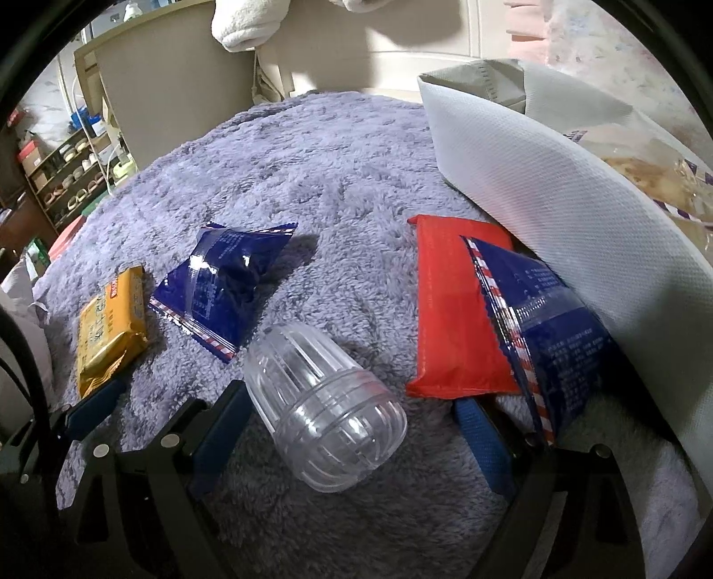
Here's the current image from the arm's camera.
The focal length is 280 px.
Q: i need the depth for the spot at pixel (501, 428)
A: 71 millimeters
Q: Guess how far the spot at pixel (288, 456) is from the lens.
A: 76 millimeters
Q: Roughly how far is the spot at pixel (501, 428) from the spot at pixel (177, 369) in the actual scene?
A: 152 millimeters
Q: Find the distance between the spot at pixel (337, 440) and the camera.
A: 71 millimeters
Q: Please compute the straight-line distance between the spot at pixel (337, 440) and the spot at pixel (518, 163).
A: 117 millimeters
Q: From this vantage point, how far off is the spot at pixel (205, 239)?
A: 136 millimeters
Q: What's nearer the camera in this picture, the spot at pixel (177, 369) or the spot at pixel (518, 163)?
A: the spot at pixel (518, 163)
